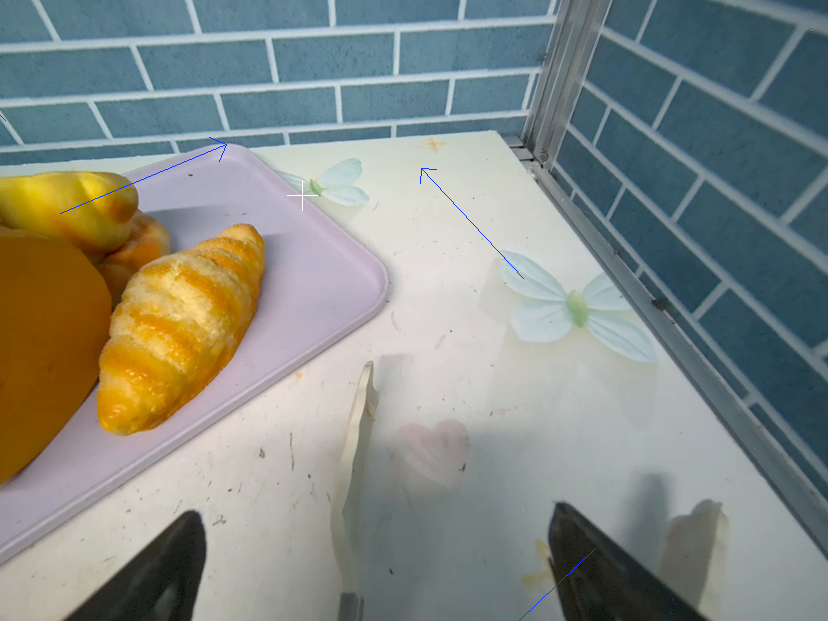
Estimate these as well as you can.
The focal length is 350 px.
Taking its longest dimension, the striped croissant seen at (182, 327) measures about 132 mm.
